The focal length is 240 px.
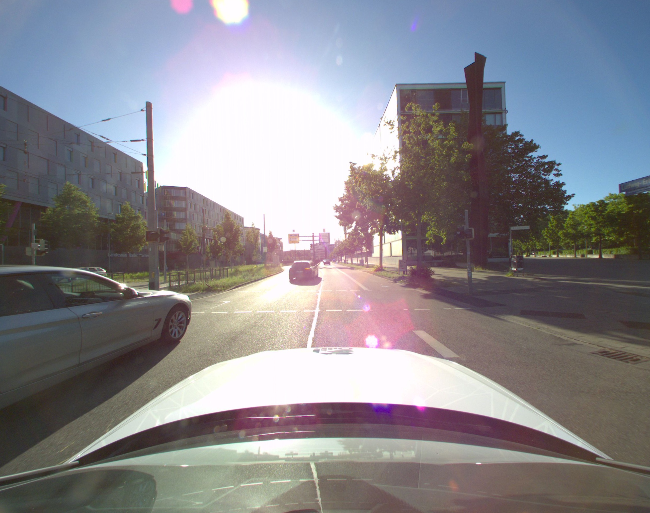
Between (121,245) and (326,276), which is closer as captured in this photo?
(326,276)

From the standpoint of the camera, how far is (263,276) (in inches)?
817

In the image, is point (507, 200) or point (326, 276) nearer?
point (326, 276)

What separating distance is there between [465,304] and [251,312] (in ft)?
22.9

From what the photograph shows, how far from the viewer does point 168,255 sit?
6992cm

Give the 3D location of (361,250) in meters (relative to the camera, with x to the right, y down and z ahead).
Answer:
(5.83, -0.88, 44.91)

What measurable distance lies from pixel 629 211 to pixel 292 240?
167ft

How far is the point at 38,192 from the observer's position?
1562 inches

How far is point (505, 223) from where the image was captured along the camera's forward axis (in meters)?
23.2

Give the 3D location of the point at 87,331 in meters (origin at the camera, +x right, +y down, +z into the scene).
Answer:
(-2.92, 0.91, 2.93)

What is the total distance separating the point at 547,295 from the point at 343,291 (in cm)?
786

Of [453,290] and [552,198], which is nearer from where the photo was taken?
[453,290]

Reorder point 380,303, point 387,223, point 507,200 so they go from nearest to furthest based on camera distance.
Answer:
point 380,303
point 387,223
point 507,200

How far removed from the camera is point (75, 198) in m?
33.9

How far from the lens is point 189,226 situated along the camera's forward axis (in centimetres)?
6445

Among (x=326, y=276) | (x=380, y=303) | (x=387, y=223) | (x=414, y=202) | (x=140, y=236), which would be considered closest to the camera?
(x=380, y=303)

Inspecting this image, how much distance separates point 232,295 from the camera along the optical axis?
10663 mm

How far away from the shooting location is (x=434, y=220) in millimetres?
25630

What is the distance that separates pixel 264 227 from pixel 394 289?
32.9 meters

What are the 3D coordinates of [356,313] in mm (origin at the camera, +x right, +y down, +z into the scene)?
(796, 1667, 7054)

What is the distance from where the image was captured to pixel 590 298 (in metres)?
7.95

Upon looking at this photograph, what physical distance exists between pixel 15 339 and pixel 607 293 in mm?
14350

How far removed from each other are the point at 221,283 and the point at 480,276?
16062 mm
